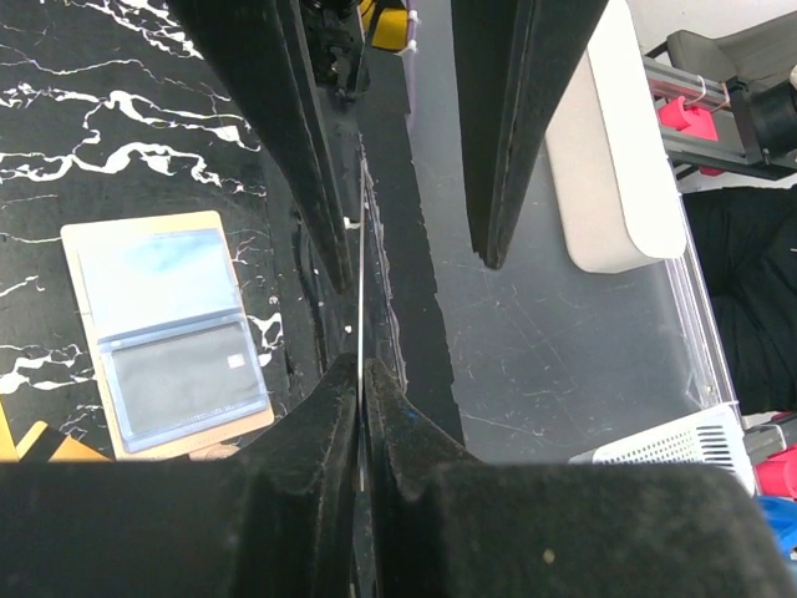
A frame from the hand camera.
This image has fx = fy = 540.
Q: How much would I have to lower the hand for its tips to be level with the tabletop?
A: 242 mm
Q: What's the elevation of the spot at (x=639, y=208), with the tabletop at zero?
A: 82 mm
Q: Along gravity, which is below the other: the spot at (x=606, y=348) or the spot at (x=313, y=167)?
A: the spot at (x=606, y=348)
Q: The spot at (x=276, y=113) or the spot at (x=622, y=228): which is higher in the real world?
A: the spot at (x=276, y=113)
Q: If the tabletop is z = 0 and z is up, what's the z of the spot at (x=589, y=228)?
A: 37 mm
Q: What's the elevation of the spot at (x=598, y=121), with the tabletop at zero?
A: 74 mm
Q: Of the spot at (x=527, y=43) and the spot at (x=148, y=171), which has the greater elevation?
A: the spot at (x=527, y=43)
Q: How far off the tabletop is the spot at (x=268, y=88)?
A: 298 mm
